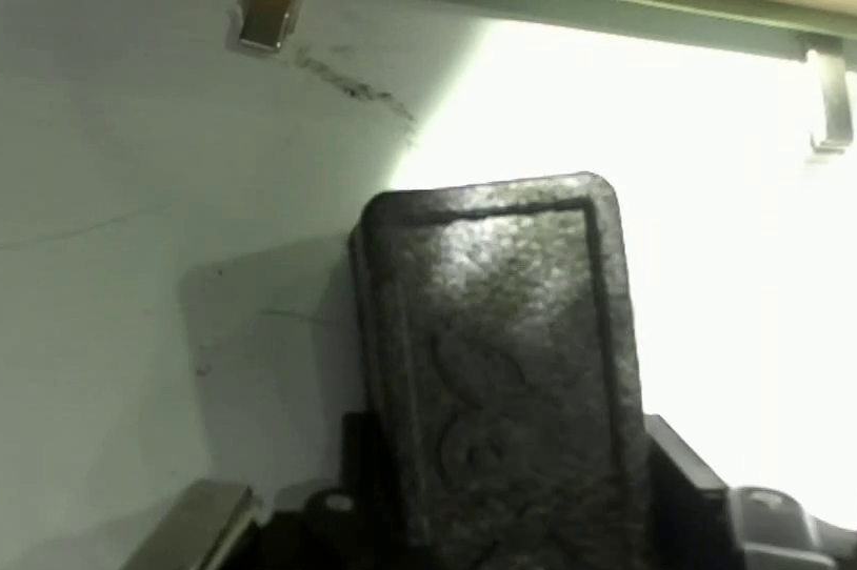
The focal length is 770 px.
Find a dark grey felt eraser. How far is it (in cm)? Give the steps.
Position in the image: (502, 374)
Endpoints: (380, 423), (640, 392)
Size in pixels = √((640 - 380)² + (423 - 392)²) = 262 px
True size ≈ 5.0 cm
Depth = focal length · true size / size in pixels = 770 · 5.0 / 262 = 14.7 cm
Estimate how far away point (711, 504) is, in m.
0.132
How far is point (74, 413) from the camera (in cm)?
17.3
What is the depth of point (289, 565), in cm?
11.5
